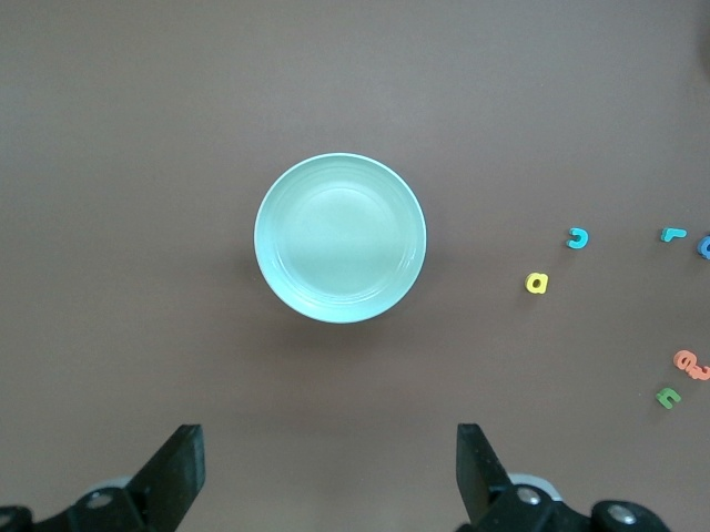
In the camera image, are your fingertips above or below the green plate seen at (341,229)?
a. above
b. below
b. below
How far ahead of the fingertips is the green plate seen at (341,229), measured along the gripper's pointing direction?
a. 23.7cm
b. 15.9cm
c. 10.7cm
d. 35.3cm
d. 35.3cm
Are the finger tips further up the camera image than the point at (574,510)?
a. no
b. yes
b. yes
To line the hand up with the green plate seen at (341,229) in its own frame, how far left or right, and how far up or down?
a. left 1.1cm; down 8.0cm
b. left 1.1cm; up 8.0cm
b. left 1.1cm; up 8.0cm
